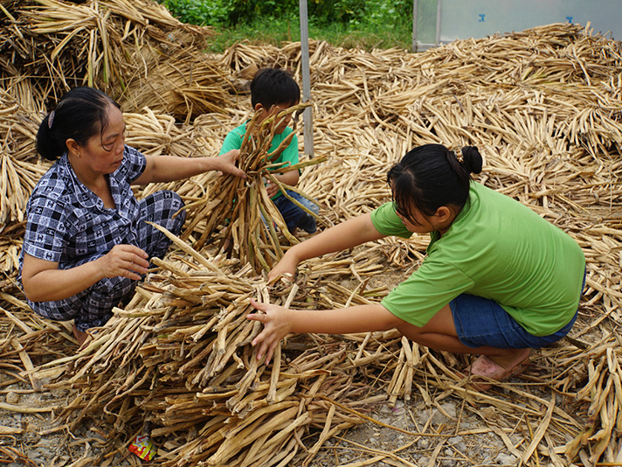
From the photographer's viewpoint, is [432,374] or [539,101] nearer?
[432,374]

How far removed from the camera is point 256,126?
260cm

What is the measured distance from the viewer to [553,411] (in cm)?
202

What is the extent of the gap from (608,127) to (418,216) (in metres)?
2.90

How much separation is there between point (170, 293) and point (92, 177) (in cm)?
81

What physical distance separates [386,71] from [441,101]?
2.98ft

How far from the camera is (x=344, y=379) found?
2.07 meters

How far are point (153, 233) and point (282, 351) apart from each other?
1.00 metres

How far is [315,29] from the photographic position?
7671 mm

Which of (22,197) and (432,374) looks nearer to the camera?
(432,374)

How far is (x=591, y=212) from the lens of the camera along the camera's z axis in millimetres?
3418

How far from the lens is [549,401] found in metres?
2.07

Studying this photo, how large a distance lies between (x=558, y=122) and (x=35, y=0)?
3.99 meters

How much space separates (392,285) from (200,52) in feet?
10.3

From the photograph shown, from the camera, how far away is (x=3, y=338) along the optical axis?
2497 millimetres

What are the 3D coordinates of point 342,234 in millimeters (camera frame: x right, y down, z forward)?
(123, 5, 2279)

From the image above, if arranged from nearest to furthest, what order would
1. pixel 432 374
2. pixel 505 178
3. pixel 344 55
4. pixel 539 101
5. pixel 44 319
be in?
pixel 432 374, pixel 44 319, pixel 505 178, pixel 539 101, pixel 344 55

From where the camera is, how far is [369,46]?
642 centimetres

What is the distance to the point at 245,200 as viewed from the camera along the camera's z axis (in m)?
2.60

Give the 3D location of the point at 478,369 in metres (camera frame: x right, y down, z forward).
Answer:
(0.63, 0.51, 2.16)

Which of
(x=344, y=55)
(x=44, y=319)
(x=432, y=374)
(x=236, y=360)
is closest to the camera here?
(x=236, y=360)

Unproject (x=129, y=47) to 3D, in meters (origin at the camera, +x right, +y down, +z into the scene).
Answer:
(-1.41, -1.44, 4.43)

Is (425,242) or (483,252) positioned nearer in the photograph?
(483,252)
